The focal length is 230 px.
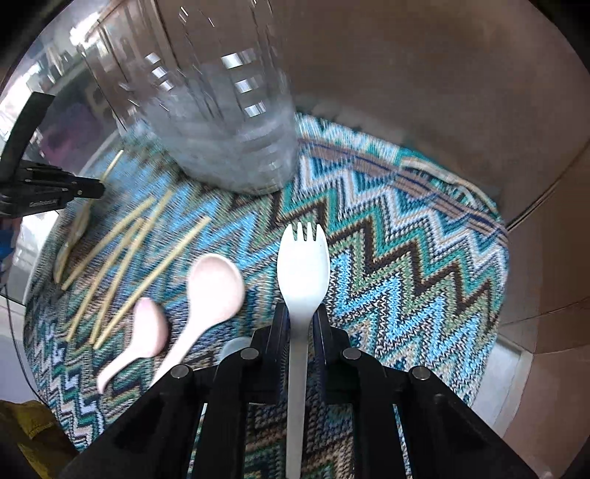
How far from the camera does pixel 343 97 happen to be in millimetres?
215

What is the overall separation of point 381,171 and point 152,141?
0.319 metres

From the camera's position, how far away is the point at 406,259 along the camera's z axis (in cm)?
17.5

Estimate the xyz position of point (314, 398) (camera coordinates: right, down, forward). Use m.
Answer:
(0.010, 0.105, 0.138)

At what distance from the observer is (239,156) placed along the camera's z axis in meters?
0.154

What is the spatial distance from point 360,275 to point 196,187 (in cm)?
18.4

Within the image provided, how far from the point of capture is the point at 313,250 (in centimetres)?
12.7

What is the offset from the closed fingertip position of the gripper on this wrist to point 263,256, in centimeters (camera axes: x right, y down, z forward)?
(-3.0, -3.2, 5.3)

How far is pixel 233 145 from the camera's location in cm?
14.3

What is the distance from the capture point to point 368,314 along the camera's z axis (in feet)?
0.524

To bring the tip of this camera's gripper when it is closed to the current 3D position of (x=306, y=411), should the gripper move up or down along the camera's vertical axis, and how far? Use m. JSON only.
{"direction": "down", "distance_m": 0.079}

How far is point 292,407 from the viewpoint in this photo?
0.342 feet

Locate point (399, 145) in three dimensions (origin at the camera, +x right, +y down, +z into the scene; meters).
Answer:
(0.119, -0.127, 0.233)

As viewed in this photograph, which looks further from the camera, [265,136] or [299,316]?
[265,136]

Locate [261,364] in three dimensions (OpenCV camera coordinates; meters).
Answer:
(-0.014, 0.042, 0.075)

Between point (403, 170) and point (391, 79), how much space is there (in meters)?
0.100

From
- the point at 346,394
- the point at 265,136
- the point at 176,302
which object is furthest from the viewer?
the point at 176,302

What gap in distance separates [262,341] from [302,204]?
0.137 meters

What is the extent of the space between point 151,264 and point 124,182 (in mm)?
151

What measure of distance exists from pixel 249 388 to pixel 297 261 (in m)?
0.075

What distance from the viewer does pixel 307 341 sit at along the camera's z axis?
0.379 ft

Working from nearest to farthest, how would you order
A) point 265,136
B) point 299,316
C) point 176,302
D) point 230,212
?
point 299,316 → point 265,136 → point 176,302 → point 230,212

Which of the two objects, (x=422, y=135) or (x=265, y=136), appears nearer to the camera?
(x=265, y=136)

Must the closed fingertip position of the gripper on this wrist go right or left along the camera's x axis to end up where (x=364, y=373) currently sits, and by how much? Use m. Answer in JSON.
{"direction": "right", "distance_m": 0.020}

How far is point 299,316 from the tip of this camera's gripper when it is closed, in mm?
11

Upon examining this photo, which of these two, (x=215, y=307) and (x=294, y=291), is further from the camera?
(x=215, y=307)

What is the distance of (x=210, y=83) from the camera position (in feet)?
0.303
